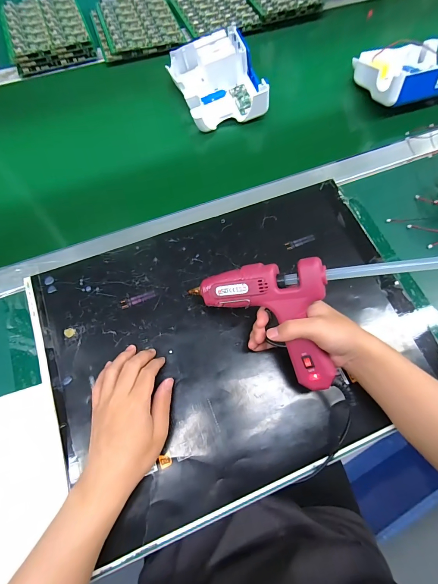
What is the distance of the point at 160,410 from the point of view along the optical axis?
323mm

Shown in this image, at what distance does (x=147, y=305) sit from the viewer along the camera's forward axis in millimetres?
403

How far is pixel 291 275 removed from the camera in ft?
1.068

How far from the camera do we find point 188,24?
60.7 centimetres

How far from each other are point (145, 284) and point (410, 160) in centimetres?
48.9

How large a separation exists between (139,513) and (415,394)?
0.326 meters

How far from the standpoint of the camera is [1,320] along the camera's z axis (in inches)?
15.26

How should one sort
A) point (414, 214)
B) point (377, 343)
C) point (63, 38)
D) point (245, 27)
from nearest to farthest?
point (377, 343)
point (414, 214)
point (63, 38)
point (245, 27)

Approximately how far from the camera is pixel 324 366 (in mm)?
322

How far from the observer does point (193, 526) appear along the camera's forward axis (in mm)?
316

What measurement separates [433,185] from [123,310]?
1.790 feet

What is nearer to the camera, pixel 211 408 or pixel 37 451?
pixel 211 408

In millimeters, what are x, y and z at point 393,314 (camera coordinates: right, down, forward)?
(244, 32, 404)

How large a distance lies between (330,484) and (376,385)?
10.81 inches

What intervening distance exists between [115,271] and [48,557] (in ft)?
1.021

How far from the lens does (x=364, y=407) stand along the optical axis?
1.183 ft

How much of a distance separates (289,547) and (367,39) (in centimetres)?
122.2

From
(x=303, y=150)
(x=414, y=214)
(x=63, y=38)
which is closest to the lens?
(x=414, y=214)

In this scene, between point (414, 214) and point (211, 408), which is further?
point (414, 214)

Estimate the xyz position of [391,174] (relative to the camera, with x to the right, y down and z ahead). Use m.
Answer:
(0.290, -0.198, 0.488)

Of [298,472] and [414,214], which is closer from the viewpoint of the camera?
[298,472]

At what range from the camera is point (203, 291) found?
14.15 inches

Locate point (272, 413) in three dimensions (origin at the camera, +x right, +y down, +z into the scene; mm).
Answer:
(66, 150, 357)
